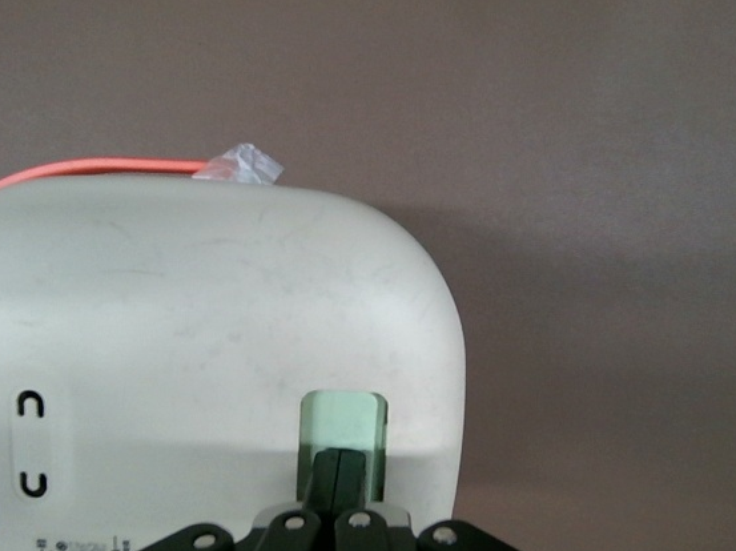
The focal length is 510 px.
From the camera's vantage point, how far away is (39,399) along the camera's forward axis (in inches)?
5.96

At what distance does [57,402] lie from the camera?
0.496 ft

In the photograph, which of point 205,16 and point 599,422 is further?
point 599,422

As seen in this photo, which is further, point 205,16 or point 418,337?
point 205,16

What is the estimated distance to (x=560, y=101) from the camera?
318 mm

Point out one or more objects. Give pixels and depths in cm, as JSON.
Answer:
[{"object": "pale green button", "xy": [344, 423], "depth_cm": 15.2}]

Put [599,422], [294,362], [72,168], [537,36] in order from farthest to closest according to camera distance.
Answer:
[599,422] → [537,36] → [72,168] → [294,362]

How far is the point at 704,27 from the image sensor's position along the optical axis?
1.017 feet

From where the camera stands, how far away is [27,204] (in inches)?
6.14

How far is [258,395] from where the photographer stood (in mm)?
150

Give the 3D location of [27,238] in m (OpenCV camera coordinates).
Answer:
(-0.099, -0.011, 0.151)

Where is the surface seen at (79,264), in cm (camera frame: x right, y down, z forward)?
(-8.4, -0.3, 14.9)

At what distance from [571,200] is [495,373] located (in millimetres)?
122

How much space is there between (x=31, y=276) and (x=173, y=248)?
1.64 inches

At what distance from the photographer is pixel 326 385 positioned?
151 millimetres

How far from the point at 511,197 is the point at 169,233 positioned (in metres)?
0.231

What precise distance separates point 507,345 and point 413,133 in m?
0.150

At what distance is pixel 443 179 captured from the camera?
0.325 metres
